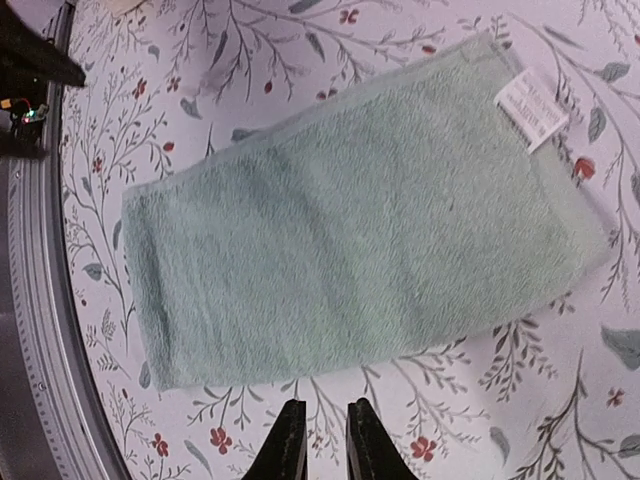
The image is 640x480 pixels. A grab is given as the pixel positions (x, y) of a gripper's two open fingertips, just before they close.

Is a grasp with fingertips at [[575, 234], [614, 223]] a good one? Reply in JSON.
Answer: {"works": true}

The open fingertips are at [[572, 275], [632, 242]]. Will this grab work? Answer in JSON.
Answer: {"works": false, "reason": "slips"}

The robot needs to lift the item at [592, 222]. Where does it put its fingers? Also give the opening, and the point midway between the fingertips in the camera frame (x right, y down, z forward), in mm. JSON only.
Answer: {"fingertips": [[570, 234], [619, 222]], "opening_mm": 29, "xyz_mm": [128, -4, 124]}

